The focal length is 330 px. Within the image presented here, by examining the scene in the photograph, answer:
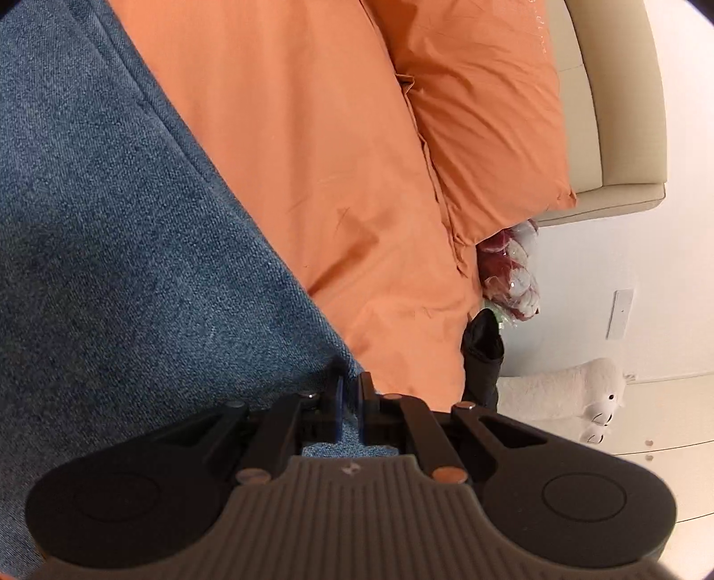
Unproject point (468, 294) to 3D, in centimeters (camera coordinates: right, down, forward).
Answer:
(20.9, -1.4, 59.3)

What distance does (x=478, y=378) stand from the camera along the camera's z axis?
560 millimetres

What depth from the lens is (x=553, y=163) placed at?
1.696ft

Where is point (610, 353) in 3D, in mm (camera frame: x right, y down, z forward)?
(1236, 252, 1250)

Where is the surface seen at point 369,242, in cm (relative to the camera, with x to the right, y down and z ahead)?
(1.1, -5.0, 27.5)

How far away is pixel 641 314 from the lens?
102.9 centimetres

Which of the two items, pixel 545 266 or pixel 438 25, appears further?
pixel 545 266

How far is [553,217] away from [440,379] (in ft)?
2.182

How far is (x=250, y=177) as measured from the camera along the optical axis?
0.173 metres

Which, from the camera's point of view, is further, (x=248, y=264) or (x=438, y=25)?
(x=438, y=25)

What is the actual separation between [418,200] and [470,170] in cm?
15.4

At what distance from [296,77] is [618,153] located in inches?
34.26

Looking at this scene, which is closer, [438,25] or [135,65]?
[135,65]

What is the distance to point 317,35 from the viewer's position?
0.760 ft

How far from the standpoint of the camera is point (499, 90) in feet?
1.323

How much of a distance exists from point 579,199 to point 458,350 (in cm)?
61.3

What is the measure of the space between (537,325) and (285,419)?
55.39 inches

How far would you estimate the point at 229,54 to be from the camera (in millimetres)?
153

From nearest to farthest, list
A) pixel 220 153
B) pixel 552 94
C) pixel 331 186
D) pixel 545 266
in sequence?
pixel 220 153
pixel 331 186
pixel 552 94
pixel 545 266

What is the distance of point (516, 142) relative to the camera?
1.498 ft

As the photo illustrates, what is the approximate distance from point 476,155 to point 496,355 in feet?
1.128

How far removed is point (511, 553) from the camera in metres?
0.035

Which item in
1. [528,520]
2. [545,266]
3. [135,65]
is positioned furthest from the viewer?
[545,266]
